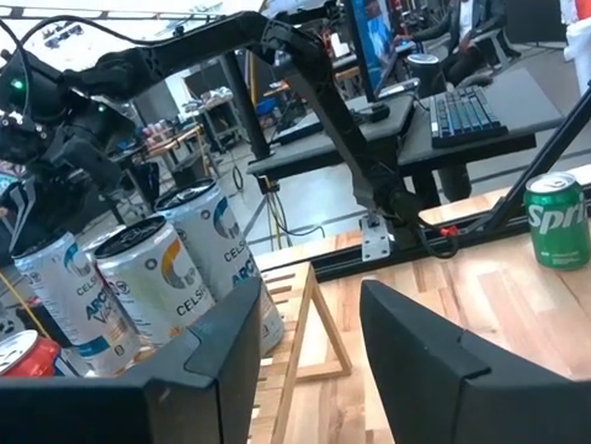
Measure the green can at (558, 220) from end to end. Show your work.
Real span ≈ 13.3 cm
Edge pixels: (549, 172), (567, 269)
Apparent span = sqrt((567 - 549)^2 + (269 - 172)^2) = 99 px
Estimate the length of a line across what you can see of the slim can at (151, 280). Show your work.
Real span ≈ 5.3 cm
Edge pixels: (121, 300), (190, 256)
Apparent span = sqrt((190 - 121)^2 + (300 - 256)^2) = 82 px
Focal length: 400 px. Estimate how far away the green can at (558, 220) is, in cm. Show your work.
Depth = focal length * real span / apparent span = 400 * 13.3 / 99 = 53.7 cm
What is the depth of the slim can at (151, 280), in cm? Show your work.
Depth = focal length * real span / apparent span = 400 * 5.3 / 82 = 25.9 cm
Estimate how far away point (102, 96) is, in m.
0.469
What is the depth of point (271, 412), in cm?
29.5
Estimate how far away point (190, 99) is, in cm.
487.4
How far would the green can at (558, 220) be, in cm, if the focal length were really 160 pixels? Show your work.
Depth = focal length * real span / apparent span = 160 * 13.3 / 99 = 21.5 cm
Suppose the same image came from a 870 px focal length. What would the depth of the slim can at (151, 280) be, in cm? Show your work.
Depth = focal length * real span / apparent span = 870 * 5.3 / 82 = 56.2 cm
